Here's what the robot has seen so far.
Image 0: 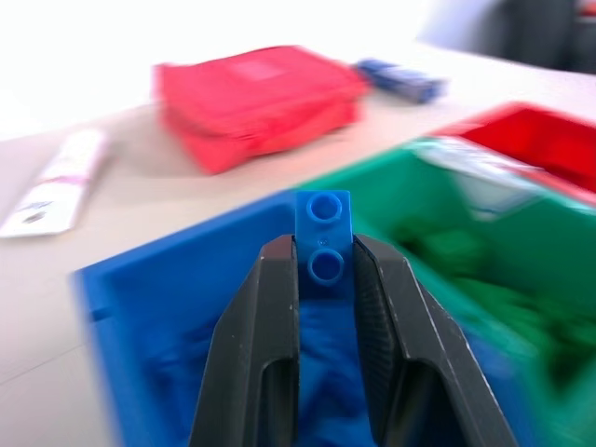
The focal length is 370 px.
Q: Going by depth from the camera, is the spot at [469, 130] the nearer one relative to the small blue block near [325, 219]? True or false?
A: False.
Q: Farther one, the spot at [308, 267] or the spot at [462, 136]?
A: spot at [462, 136]
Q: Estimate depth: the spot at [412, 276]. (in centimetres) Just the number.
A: 7.1
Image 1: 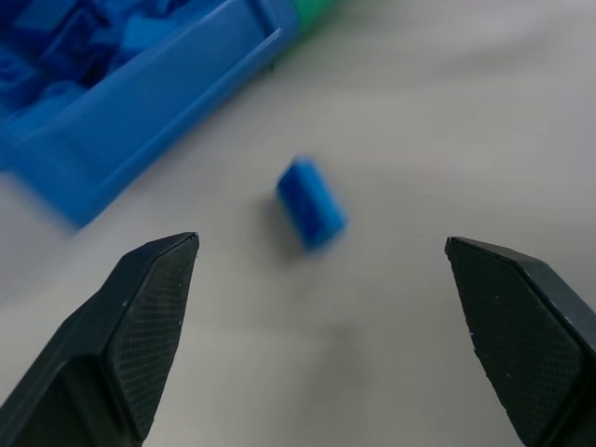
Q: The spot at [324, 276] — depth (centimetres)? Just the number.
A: 13.0
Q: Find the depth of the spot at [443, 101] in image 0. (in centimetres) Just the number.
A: 54.6
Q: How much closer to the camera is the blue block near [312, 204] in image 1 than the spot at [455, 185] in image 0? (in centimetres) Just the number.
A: 11.0
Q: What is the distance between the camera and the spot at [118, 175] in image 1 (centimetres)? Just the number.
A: 12.8
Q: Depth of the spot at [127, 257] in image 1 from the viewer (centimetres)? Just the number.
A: 7.5
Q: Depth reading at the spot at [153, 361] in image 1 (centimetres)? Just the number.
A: 7.0
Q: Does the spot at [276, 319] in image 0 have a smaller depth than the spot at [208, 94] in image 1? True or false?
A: True.
